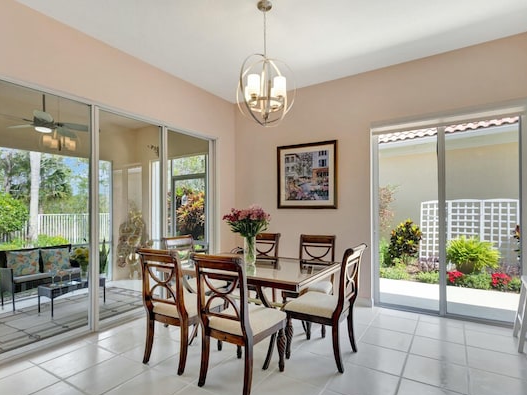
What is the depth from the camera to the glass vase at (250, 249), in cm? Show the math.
Edge pixels: (250, 236), (250, 265)
Real size across the line of sight ~ 28.1 cm
Size in pixels = 265 - 236 = 29 px
Focal length ~ 290 px
Distance from the camera = focal length * real size / size in pixels = 290 * 28.1 / 29 = 281.0 cm
